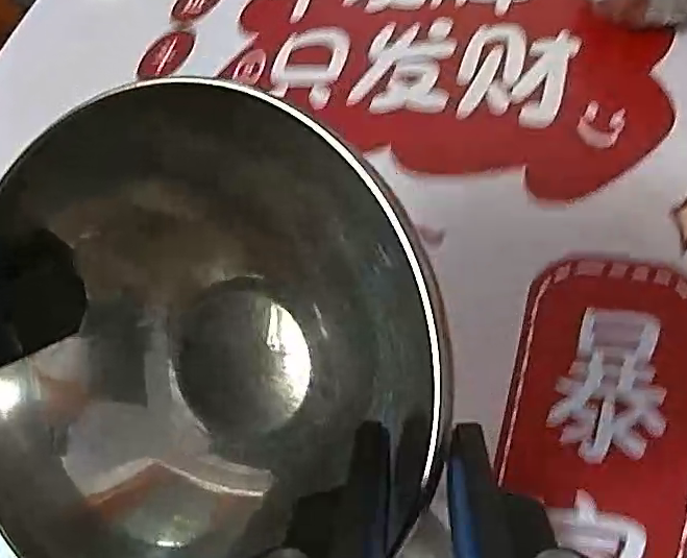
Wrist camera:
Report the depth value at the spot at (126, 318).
Approx. 16.4 cm.
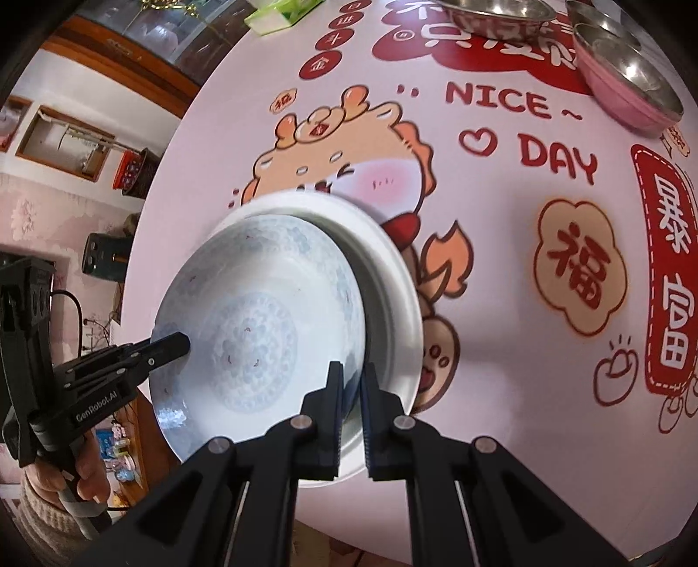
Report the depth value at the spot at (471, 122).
Approx. 15.5 cm.
